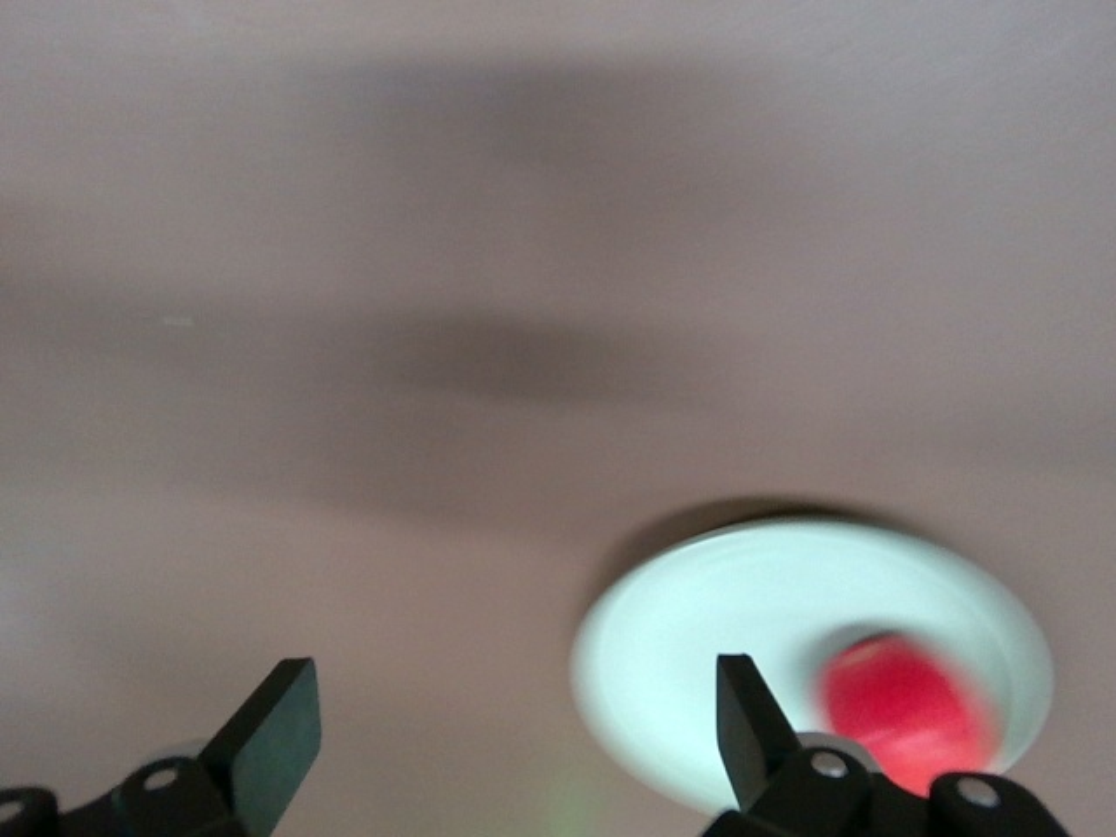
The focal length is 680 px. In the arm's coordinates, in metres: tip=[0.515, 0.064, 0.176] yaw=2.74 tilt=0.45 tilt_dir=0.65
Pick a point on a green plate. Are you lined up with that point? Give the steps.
Green plate: at (700, 647)
Where the gripper would land: (623, 367)
Offset right in the picture ≈ 0.051 m
Offset up in the picture ≈ -0.169 m
Picture right, in the arm's axes = (cos(yaw), sin(yaw)) = (cos(2.74), sin(2.74)) = (-0.920, 0.391)
Picture up, in the arm's axes = (-sin(yaw), cos(yaw)) = (-0.391, -0.920)
Move = offset right × picture right + offset up × picture up = 0.051 × (-0.920, 0.391) + (-0.169) × (-0.391, -0.920) = (0.019, 0.175) m
New position = tip + move = (0.515, 0.064) + (0.019, 0.175) = (0.534, 0.239) m
Distance to move = √(0.019² + 0.175²) = 0.176 m
Lined up (within 0.02 m)? 0.176 ≥ 0.02, so no
